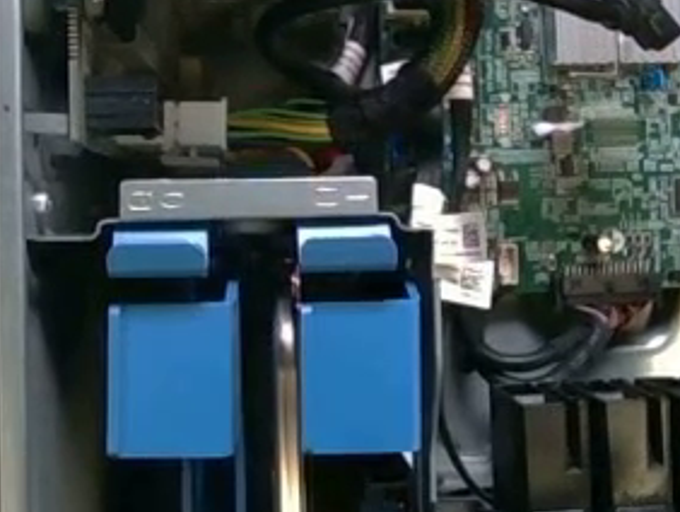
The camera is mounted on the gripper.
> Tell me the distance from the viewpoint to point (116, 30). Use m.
Around 0.193 meters.
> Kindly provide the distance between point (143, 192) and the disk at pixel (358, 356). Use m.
It's about 0.047 meters.
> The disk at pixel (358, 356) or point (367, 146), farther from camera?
Point (367, 146) is more distant.
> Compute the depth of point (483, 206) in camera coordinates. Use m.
0.309 meters or so.
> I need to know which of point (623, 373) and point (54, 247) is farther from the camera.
That's point (623, 373).
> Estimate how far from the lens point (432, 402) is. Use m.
Around 0.173 meters.
